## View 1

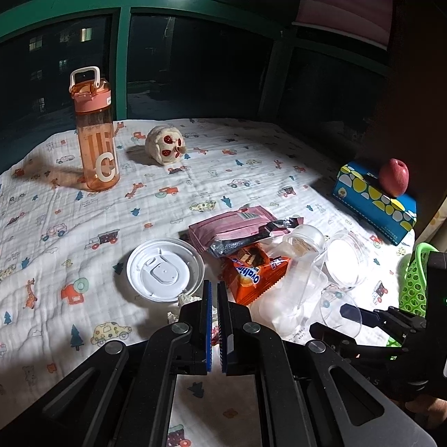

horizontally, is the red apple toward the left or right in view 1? Right.
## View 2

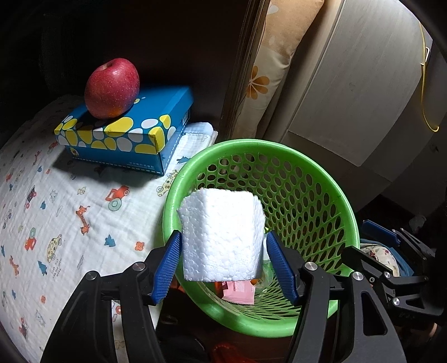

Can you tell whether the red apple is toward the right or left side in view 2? Left.
